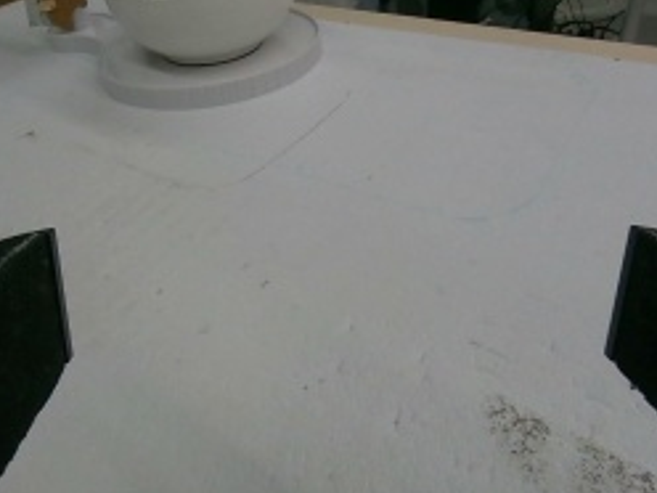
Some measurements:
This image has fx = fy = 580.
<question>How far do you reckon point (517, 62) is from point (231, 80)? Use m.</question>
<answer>Around 0.186m</answer>
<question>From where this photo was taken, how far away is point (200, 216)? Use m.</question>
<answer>Around 0.275m</answer>
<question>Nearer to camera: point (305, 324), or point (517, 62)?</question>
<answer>Point (305, 324)</answer>
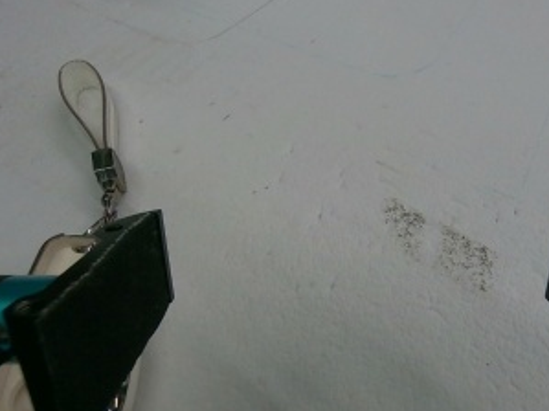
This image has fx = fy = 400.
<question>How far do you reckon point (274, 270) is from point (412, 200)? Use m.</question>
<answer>Around 0.069m</answer>
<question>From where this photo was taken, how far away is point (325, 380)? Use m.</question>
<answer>Around 0.131m</answer>
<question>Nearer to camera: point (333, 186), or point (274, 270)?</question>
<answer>Point (274, 270)</answer>
